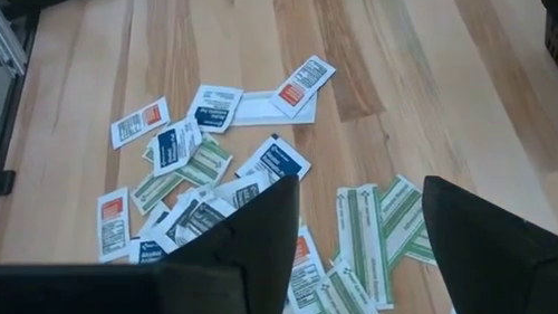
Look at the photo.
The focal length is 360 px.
The longest measurement of the thin white packet seen at (290, 97) is around 6 cm.
In reality, the green-and-white packet seen at (363, 243) is 3 cm wide.
The physical length of the green-and-white packet seen at (363, 243) comes to roughly 8 cm.
The camera is separated from the thin white packet seen at (290, 97) by 34 cm.
